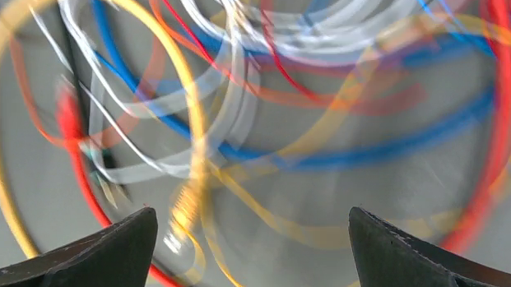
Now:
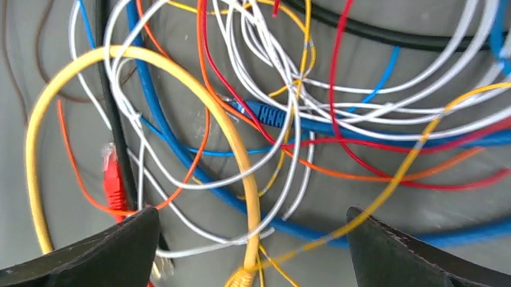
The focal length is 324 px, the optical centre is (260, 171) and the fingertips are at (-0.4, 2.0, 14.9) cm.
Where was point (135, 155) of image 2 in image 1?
[86, 87]
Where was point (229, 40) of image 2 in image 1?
out of view
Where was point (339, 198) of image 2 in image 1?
[280, 122]
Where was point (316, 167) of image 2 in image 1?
[258, 91]
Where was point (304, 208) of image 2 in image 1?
[248, 133]
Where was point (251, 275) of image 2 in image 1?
[200, 198]
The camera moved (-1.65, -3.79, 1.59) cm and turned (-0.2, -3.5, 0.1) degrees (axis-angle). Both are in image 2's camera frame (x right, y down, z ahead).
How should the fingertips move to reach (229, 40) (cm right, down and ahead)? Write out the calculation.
Same point in image 1: out of view, so can't triangulate
Estimated depth ≈ 15.7 cm
Right of the camera = (x - centre x) · depth / focal length = (229 - 260) · 15.7 / 324 = -1.5 cm
Down from the camera = (y - centre y) · depth / focal length = (40 - 171) · 15.7 / 324 = -6.3 cm
Offset = (right, down, depth) - fingertips = (-1.5, -6.3, 15.7) - (-0.4, 2.0, 14.9) = (-1.1, -8.3, 0.8) cm
Between the fingers? no
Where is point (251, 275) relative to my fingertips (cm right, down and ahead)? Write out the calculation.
Same point in image 1: (200, 198)
Lens distortion: small
Without the rotation = (200, 198) rotated by (0.2, 3.5, -0.1) degrees = (220, 197)
Parallax in y = 197 - 275 = -78 px
Pixels from centre = 197 - 171 = 26 px
Depth = (focal length · move down - pixels from centre · move ahead) / parallax = (324 · (-3.79) - 26 · 1.59) / (-78) = (-1227.96 - 41.34) / (-78) = -1269.3 / (-78) = 16.3 cm
Right of the camera = (x - centre x) · depth / focal length = (251 - 260) · 16.3 / 324 = -0.5 cm
Down from the camera = (y - centre y) · depth / focal length = (275 - 171) · 16.3 / 324 = 5.2 cm
Offset = (right, down, depth) - fingertips = (-0.5, 5.2, 16.3) - (-0.4, 2.0, 14.9) = (-0.1, 3.2, 1.4) cm
Between the fingers? no
